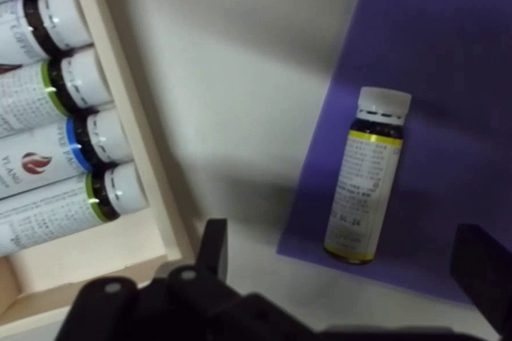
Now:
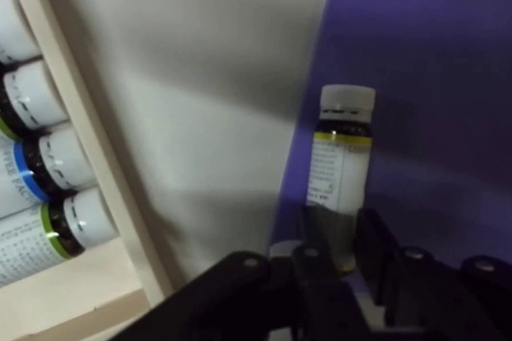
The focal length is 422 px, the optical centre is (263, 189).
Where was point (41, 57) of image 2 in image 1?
[93, 45]
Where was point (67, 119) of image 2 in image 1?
[111, 101]
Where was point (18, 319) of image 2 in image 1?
[61, 269]
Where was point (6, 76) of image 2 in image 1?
[63, 61]
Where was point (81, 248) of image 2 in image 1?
[117, 214]
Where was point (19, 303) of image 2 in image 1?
[63, 256]
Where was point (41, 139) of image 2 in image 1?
[89, 118]
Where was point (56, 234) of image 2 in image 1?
[97, 201]
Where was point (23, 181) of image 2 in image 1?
[72, 153]
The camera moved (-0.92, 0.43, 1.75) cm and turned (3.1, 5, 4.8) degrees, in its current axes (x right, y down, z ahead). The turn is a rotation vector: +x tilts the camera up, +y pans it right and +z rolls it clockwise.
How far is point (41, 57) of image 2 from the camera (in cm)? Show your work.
Same point in image 1: (93, 45)
Lens distortion: small
Corrected for the turn = (93, 45) rotated by (-3.1, -5, -4.8) degrees = (41, 81)
Parallax in y = 81 − 57 = 24 px
Pixels from centre = 81 − 189 = -108 px
Depth = (focal length × move down − pixels from centre × move ahead) ÷ parallax = (422 × 0.43 − (-108) × 1.75) ÷ 24 = (181.46 − (-189)) ÷ 24 = 370.46 ÷ 24 = 15.4 cm
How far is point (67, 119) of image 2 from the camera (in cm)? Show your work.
Same point in image 1: (111, 101)
Lens distortion: small
Corrected for the turn = (111, 101) rotated by (-3.1, -5, -4.8) degrees = (63, 137)
Parallax in y = 137 − 119 = 18 px
Pixels from centre = 137 − 189 = -52 px
Depth = (focal length × move down − pixels from centre × move ahead) ÷ parallax = (422 × 0.43 − (-52) × 1.75) ÷ 18 = (181.46 − (-91)) ÷ 18 = 272.46 ÷ 18 = 15.1 cm
